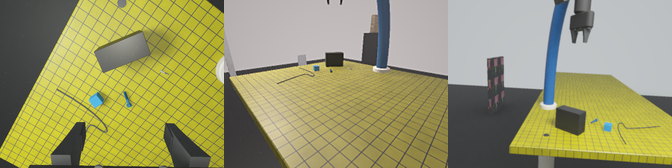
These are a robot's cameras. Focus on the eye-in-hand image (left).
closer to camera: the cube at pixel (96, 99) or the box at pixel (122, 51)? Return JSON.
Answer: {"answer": "box"}
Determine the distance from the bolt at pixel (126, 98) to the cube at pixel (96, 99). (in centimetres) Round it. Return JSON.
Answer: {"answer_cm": 8}
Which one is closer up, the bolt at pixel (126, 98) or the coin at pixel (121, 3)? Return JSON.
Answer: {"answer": "coin"}
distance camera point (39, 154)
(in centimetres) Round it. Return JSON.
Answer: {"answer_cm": 59}
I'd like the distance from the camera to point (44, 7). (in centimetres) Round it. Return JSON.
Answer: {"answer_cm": 131}
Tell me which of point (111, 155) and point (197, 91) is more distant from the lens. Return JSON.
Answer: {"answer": "point (111, 155)"}
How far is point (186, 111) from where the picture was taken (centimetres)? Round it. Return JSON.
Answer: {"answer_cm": 51}
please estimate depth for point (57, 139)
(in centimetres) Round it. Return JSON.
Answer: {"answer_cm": 56}
